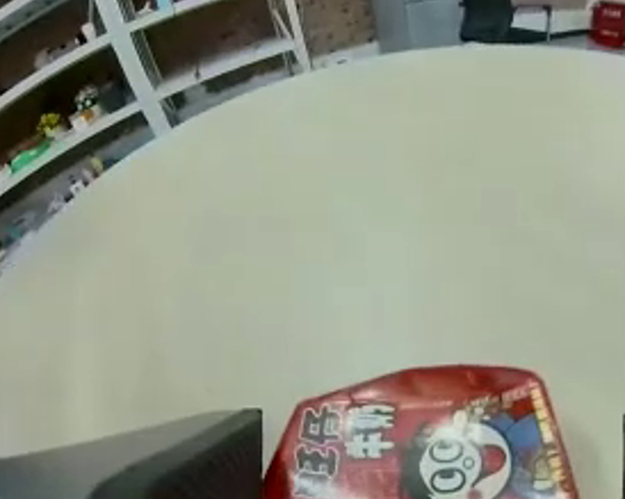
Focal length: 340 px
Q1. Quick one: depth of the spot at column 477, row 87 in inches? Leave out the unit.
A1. 14.3

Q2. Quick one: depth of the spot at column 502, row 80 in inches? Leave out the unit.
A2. 14.2

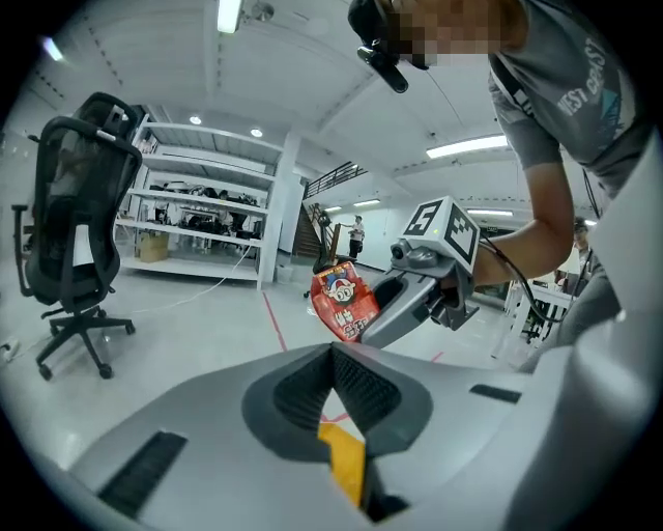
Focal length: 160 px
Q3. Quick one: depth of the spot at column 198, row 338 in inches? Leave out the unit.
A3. 31.2

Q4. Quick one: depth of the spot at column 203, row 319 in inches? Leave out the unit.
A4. 39.5

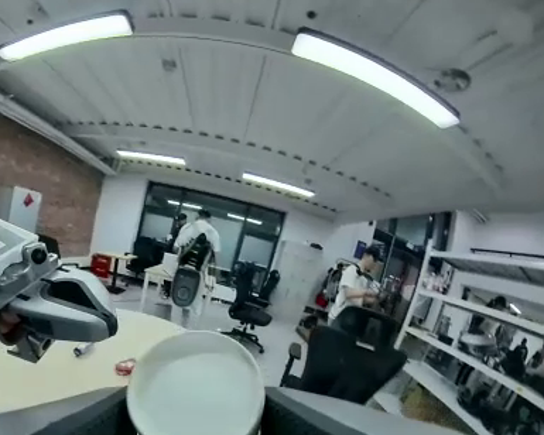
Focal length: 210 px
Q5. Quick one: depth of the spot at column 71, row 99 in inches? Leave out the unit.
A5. 86.1

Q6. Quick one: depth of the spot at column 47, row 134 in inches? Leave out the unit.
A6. 88.6

